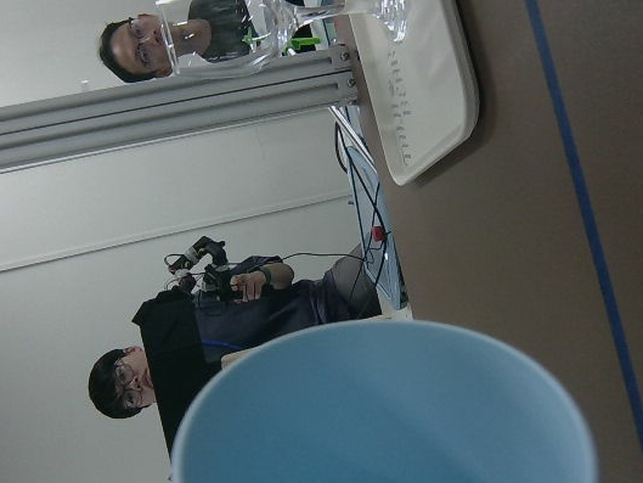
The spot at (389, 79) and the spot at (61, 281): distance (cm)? ~225.8 cm
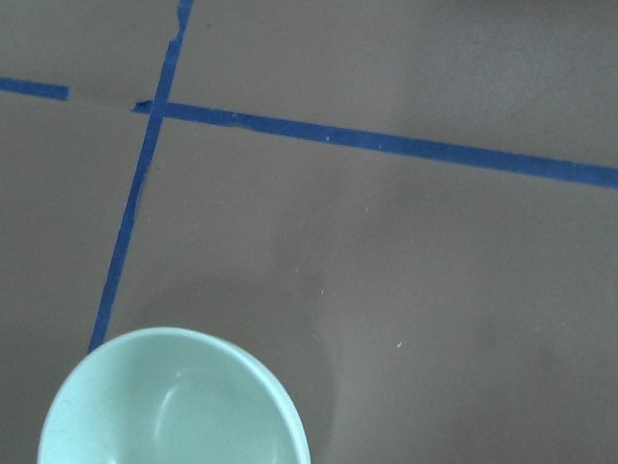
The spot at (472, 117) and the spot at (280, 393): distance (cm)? ~17.0 cm
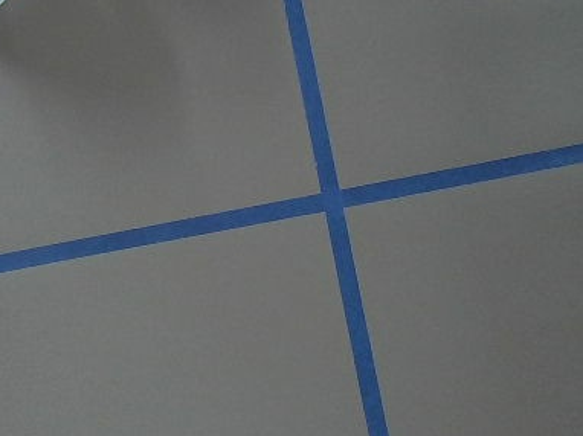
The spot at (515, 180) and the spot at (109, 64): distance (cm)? ~22.8 cm
